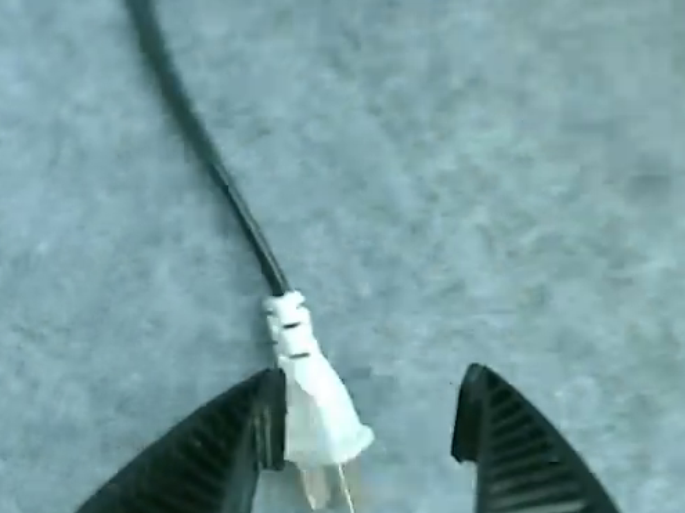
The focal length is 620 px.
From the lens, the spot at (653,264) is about 14.8 cm away.
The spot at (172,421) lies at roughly 15.3 cm from the camera.
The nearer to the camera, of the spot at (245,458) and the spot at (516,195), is the spot at (245,458).
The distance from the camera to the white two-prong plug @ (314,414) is 14.6 cm.
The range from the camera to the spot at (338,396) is 14.7 cm.
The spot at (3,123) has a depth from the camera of 13.9 cm.
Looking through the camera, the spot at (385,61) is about 13.8 cm away.
